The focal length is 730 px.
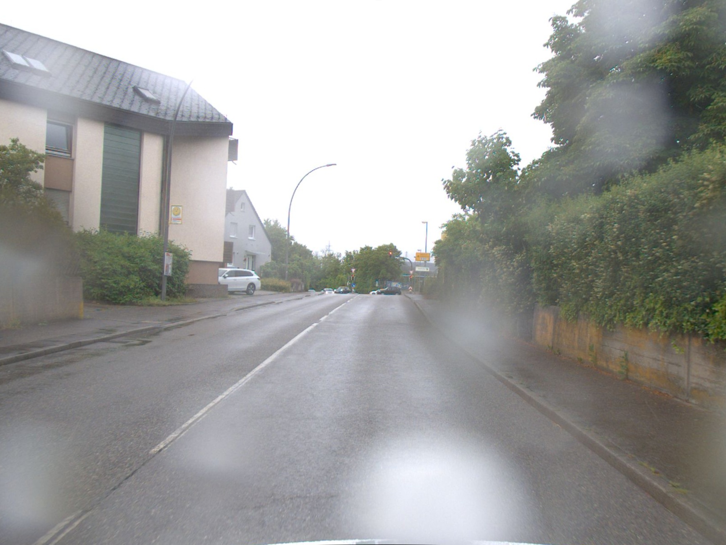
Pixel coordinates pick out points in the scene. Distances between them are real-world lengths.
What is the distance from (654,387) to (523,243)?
842cm

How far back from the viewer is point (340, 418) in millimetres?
7763

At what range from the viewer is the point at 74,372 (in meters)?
10.8

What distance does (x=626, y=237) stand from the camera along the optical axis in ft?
33.5

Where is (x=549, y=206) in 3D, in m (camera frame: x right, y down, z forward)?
(3.88, -1.31, 15.16)

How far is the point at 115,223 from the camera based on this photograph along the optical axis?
32.5m

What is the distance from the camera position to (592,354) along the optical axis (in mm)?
12321

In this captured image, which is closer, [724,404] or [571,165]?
[724,404]

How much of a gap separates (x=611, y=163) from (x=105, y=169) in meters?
23.3

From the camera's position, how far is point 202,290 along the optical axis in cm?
3590

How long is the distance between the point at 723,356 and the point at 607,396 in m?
1.40

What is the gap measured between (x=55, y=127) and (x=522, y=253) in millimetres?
24592

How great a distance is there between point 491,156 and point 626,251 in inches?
344

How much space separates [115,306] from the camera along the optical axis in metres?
26.0

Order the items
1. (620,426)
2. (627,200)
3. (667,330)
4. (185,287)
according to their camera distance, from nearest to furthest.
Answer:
(620,426) → (667,330) → (627,200) → (185,287)

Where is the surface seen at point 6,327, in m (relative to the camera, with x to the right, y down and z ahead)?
(-7.30, 1.08, 15.13)

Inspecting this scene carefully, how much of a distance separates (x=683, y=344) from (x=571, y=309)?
14.4 ft

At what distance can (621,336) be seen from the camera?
11.0 metres

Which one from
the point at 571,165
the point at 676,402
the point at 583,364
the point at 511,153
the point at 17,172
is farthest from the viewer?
the point at 17,172

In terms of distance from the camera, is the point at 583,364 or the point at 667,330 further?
the point at 583,364

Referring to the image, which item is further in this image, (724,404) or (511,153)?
(511,153)

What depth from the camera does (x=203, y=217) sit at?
38.1 metres

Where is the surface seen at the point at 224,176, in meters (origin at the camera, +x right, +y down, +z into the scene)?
(-7.36, -4.87, 39.15)
